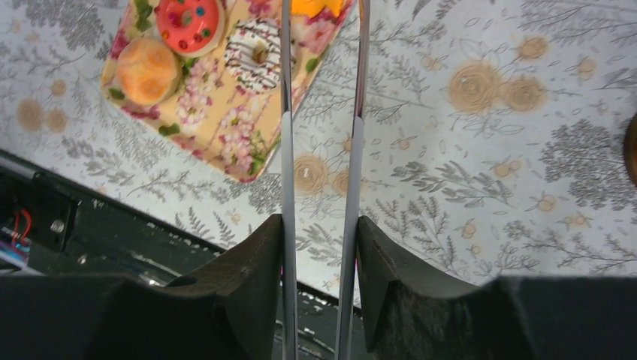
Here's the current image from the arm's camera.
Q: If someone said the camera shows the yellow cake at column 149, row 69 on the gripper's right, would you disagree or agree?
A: disagree
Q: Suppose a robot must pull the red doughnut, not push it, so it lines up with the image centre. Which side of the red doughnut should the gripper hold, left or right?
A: right
